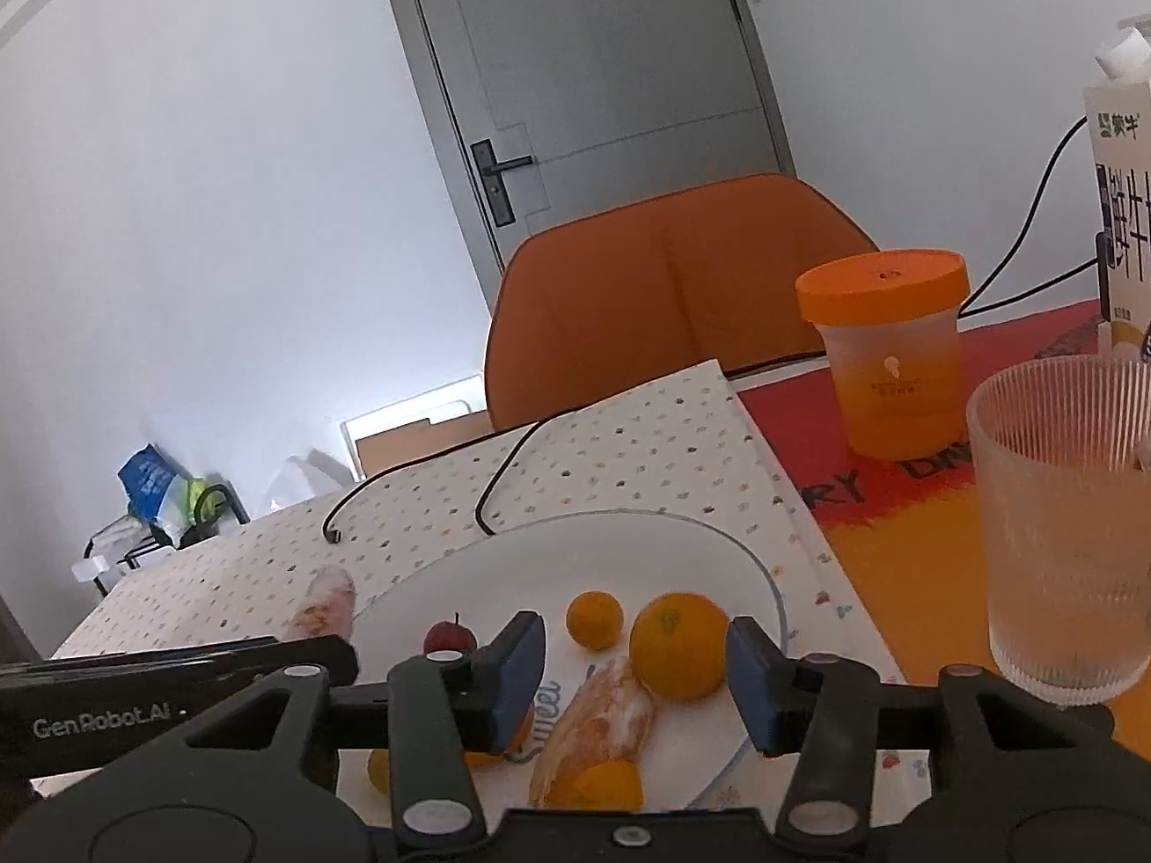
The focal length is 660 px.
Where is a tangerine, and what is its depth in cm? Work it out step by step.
Location: (678, 645)
Edges: (673, 703), (682, 593)
Span in pixels = sqrt((682 - 673)^2 + (703 - 593)^2) = 110 px
Actual span ≈ 4.0 cm
Distance from the camera = focal length * actual span / span in pixels = 660 * 4.0 / 110 = 24.0 cm
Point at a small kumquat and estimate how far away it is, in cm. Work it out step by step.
Location: (594, 618)
Edges: (595, 590), (595, 654)
Span in pixels = 654 - 590 = 64 px
Actual span ≈ 2.7 cm
Distance from the camera = focal length * actual span / span in pixels = 660 * 2.7 / 64 = 27.8 cm
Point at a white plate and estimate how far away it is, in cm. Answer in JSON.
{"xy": [729, 559], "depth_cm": 25.8}
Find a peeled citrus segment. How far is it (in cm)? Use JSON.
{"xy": [601, 727], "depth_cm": 20.8}
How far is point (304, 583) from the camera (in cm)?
42.3
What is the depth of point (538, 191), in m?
1.556
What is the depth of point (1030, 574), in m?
0.168
